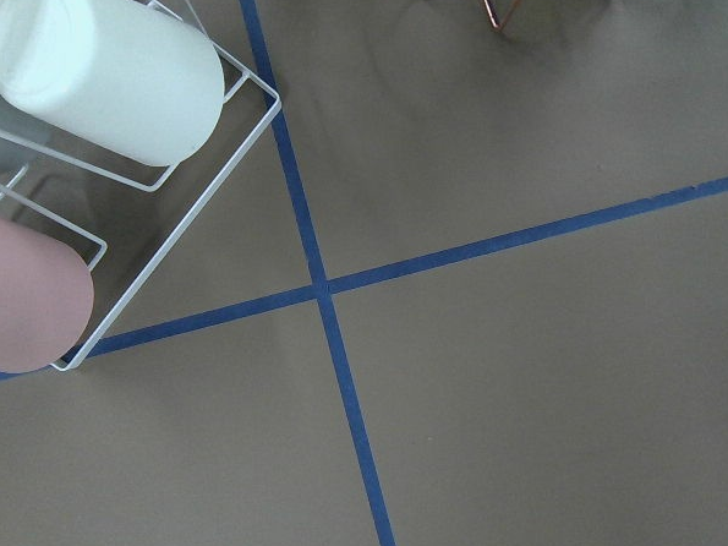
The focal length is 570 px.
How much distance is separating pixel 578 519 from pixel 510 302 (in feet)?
0.502

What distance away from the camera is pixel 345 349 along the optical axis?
0.382 meters

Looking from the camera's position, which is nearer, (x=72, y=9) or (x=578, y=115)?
(x=72, y=9)

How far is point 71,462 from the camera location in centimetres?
37.5

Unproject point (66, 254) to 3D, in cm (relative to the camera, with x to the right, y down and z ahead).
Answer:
(-16.5, -1.0, 31.7)

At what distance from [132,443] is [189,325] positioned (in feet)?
0.283

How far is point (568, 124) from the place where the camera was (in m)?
0.393

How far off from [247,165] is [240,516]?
0.234 m

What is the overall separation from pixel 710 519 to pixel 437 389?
0.207m

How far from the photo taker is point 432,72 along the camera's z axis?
15.45 inches

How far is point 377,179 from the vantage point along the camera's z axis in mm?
388

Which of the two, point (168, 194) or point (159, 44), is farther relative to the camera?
point (168, 194)

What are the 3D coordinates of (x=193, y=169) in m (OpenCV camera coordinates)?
(-0.114, -0.070, 0.386)

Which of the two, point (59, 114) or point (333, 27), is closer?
point (59, 114)

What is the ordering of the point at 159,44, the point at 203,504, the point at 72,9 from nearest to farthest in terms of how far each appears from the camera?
the point at 72,9 → the point at 159,44 → the point at 203,504

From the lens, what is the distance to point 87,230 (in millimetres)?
383

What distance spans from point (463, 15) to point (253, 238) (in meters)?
0.210

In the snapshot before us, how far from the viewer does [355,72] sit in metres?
0.391

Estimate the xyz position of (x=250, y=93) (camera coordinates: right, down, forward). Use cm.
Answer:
(-7.7, -12.2, 38.9)

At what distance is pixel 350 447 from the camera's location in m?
0.379

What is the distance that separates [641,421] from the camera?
0.384 m

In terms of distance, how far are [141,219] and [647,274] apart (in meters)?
0.346

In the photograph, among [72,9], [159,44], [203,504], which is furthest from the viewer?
[203,504]
